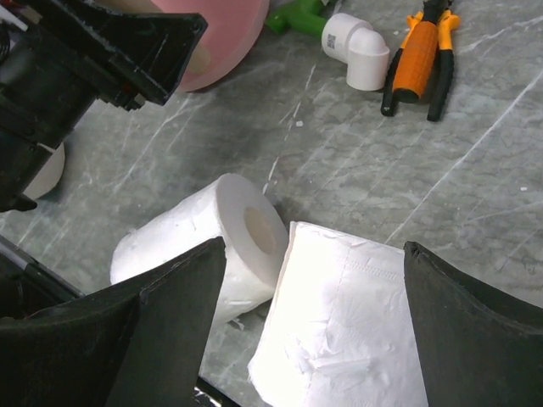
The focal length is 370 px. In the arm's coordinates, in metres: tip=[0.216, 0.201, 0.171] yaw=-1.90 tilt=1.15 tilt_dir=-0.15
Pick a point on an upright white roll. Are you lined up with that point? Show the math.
Upright white roll: at (350, 331)
Going straight down, the gripper lands at: (353, 258)
Gap right in the image ≈ -0.003 m
Gap up in the image ≈ -0.038 m
Image right, in the arm's axes = (cos(yaw), sin(yaw)) = (cos(-1.90), sin(-1.90)) = (-0.323, -0.946)
Image up, in the arm's axes = (-sin(yaw), cos(yaw)) = (0.946, -0.323)
Move = gap right × image right + gap up × image up = -0.003 × (-0.323, -0.946) + (-0.038) × (0.946, -0.323) = (-0.035, 0.015) m
Target = tip + move = (0.216, 0.201) + (-0.035, 0.015) = (0.181, 0.216) m
Distance to move = √((-0.035)² + 0.015²) = 0.038 m
Lined up (within 0.02 m)? 0.038 ≥ 0.02, so no
